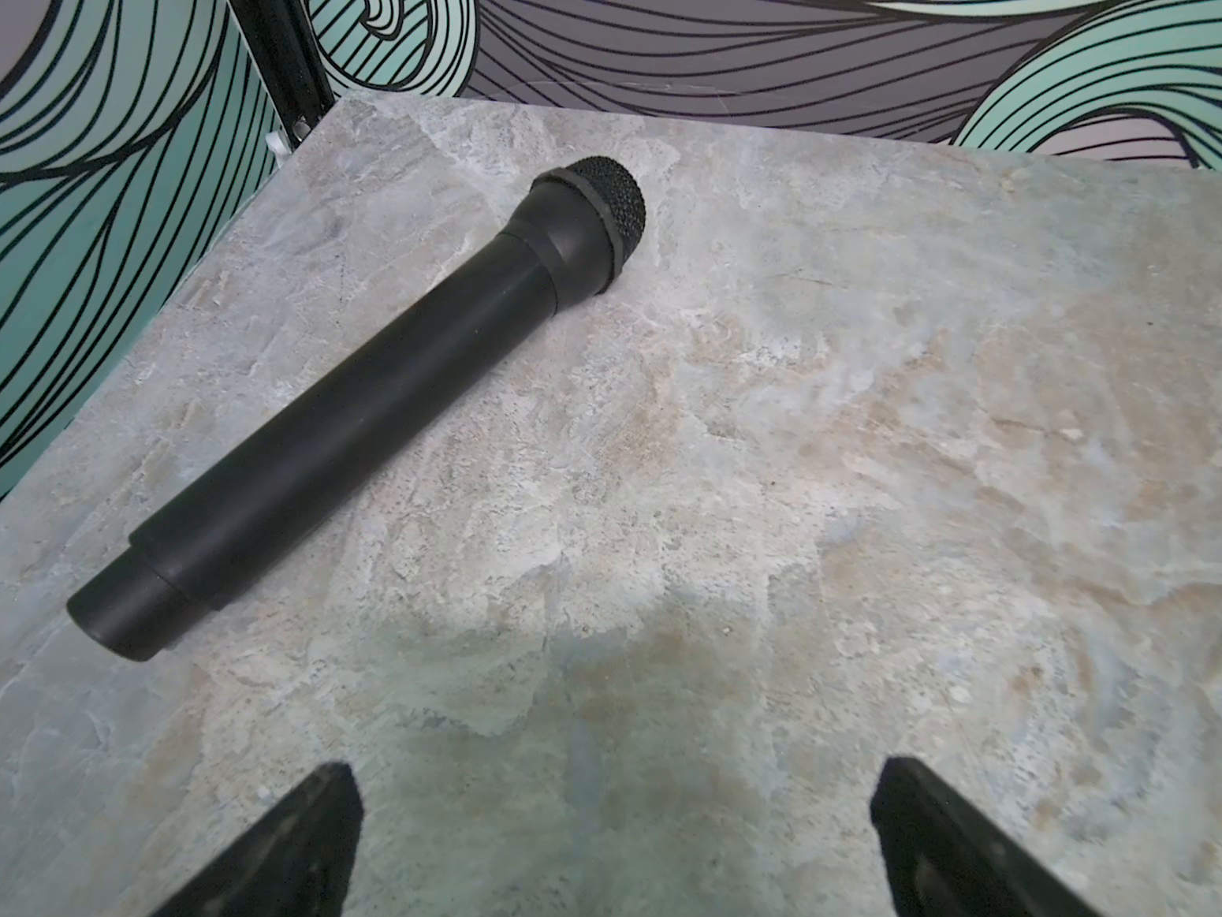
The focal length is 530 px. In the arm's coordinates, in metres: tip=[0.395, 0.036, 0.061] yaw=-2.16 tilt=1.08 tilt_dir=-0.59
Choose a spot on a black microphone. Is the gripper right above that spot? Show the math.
Black microphone: at (374, 411)
Spot straight below the gripper: (615, 813)
Error right in the image ≈ -0.081 m
Error up in the image ≈ 0.108 m
Image right, in the arm's axes = (cos(yaw), sin(yaw)) = (cos(-2.16), sin(-2.16)) = (-0.556, -0.831)
Image up, in the arm's axes = (-sin(yaw), cos(yaw)) = (0.831, -0.556)
Move = error right · image right + error up · image up = -0.081 · (-0.556, -0.831) + 0.108 · (0.831, -0.556) = (0.135, 0.007) m
Target = tip + move = (0.395, 0.036) + (0.135, 0.007) = (0.530, 0.043) m
Distance to move = √(0.135² + 0.007²) = 0.135 m
Lined up (within 0.02 m)? 0.135 ≥ 0.02, so no
